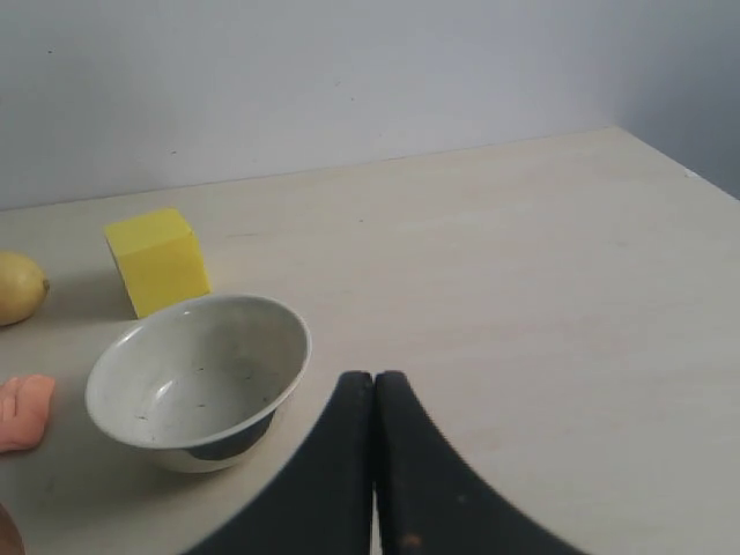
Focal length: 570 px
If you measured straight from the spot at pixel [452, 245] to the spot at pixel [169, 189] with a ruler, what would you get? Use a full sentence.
The vector from the spot at pixel [452, 245] to the spot at pixel [169, 189] has a length of 0.34m.
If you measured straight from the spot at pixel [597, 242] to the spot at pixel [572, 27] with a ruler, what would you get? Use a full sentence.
The vector from the spot at pixel [597, 242] to the spot at pixel [572, 27] has a length of 0.27m.
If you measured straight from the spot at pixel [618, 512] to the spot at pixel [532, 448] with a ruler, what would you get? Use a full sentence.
The vector from the spot at pixel [618, 512] to the spot at pixel [532, 448] has a length of 0.05m.
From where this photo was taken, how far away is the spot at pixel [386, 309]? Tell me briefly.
The camera depth at the spot at pixel [386, 309] is 0.44m.
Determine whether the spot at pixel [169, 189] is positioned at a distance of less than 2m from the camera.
Yes
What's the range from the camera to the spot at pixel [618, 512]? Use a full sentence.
The spot at pixel [618, 512] appears at a camera distance of 0.29m.
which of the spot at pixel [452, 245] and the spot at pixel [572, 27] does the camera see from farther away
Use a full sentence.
Between the spot at pixel [572, 27] and the spot at pixel [452, 245], the one that lies farther from the camera is the spot at pixel [572, 27].
